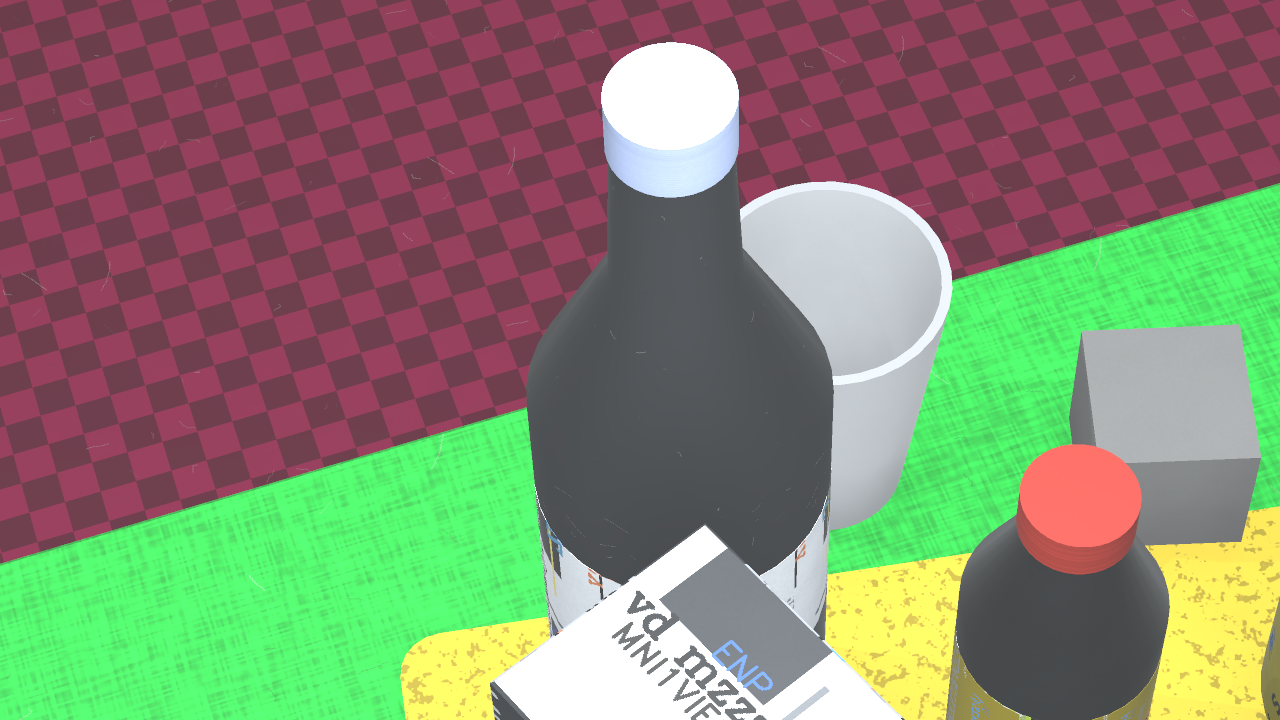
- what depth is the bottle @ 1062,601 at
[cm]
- Somewhere near 82.4 centimeters.
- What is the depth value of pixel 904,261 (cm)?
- 96.7 centimeters or so.
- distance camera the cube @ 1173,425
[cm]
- Close to 96.6 centimeters.
